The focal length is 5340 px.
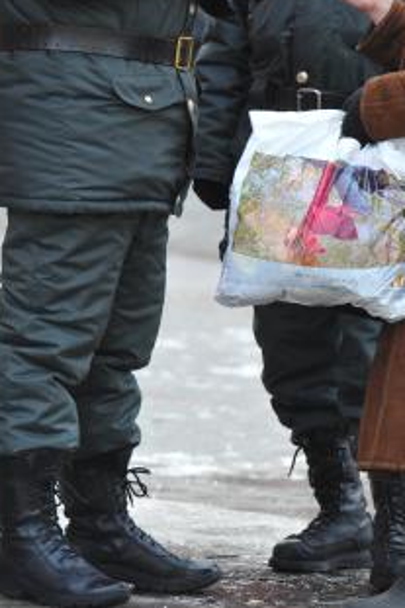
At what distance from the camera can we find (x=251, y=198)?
10.4 meters

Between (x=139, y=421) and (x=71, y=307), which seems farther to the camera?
(x=139, y=421)

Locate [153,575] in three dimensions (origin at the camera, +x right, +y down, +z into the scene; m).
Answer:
(-0.10, 0.55, 10.80)

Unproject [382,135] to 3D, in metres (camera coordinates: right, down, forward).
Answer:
(0.35, -0.32, 10.25)

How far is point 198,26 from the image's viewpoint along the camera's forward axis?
35.8 feet

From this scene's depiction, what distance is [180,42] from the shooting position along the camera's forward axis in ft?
34.9

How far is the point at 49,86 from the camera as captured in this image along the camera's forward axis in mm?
10309

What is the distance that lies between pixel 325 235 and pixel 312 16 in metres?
1.15

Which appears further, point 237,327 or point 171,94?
point 237,327

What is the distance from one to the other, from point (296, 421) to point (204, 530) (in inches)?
19.8

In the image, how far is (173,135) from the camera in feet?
34.7

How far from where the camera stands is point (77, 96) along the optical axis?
33.9 feet

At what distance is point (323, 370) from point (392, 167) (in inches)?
54.4

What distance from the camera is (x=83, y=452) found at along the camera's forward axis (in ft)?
35.7

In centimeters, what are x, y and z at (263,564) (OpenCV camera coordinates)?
(13, 56, 1143)

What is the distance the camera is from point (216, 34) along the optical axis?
38.2 feet

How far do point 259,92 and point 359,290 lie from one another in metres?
1.38

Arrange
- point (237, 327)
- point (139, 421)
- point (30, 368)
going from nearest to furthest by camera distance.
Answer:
point (30, 368)
point (139, 421)
point (237, 327)

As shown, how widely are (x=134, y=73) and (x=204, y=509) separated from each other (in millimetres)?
2347

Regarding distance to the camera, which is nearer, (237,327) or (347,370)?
(347,370)

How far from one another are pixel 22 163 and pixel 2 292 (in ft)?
1.03

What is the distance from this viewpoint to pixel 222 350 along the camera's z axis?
1703 centimetres

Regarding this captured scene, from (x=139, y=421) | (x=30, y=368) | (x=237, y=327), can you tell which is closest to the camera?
(x=30, y=368)
